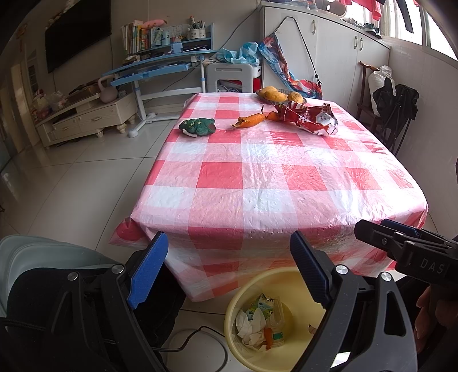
**How long is the crumpled green wrapper at its longest point? Answer in cm.**
6.5

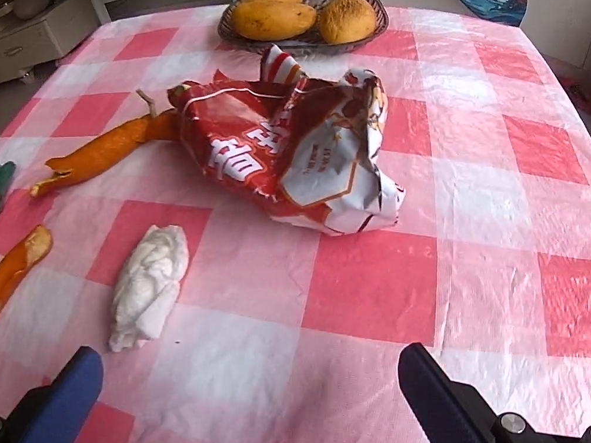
**How long is the tissue at its longest point? Answer in cm.**
6.0

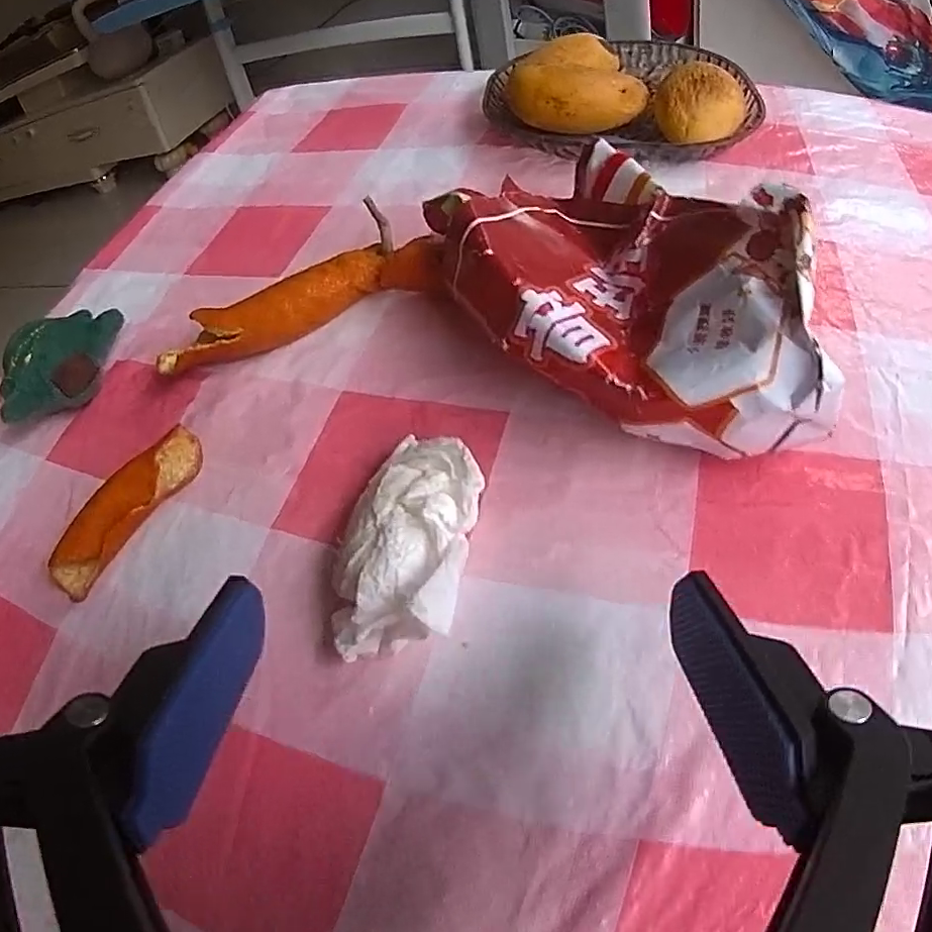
**How long is the crumpled white tissue at its longest point? Answer in cm.**
5.7

